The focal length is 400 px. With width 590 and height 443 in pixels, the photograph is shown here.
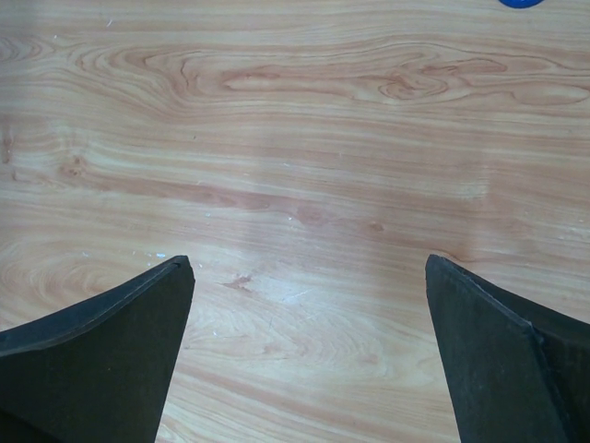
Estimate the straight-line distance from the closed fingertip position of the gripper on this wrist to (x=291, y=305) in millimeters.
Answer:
145

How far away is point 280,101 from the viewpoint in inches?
11.89

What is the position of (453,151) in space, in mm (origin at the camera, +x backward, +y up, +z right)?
(-259, 46, 106)

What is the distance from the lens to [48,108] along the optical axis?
1.243 ft

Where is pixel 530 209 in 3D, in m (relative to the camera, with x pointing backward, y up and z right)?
(-0.242, 0.008, 0.148)

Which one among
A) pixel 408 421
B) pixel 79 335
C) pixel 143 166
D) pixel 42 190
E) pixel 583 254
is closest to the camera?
pixel 79 335

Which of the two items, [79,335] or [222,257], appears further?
[222,257]

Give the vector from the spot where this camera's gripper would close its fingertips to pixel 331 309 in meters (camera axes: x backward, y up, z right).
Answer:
(-0.129, -0.045, 0.027)

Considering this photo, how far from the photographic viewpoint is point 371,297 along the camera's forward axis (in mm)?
271

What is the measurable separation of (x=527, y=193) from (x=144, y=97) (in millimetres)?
308

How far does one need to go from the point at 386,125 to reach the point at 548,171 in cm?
10.7

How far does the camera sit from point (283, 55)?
0.997 ft

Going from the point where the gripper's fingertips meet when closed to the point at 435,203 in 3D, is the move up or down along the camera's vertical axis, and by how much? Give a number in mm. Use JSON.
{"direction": "up", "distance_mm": 29}

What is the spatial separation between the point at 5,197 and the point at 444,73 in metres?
0.409

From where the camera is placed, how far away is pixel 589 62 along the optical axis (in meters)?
0.236

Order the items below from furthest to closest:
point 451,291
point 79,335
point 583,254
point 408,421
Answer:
point 408,421
point 583,254
point 451,291
point 79,335

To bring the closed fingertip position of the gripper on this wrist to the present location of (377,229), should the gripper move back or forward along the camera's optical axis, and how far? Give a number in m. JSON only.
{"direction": "forward", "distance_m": 0.123}

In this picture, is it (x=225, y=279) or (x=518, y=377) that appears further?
(x=225, y=279)

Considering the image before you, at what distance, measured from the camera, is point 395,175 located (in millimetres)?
270

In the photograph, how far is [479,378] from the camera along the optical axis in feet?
0.327

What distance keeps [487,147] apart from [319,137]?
11.5 cm

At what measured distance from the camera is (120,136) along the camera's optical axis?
349 mm

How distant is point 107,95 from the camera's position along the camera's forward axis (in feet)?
1.172

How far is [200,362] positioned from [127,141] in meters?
0.196

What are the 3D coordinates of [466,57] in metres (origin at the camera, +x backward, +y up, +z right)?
(-0.260, 0.110, 0.116)

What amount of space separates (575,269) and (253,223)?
21.5 cm

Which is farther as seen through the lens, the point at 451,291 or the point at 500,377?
the point at 451,291
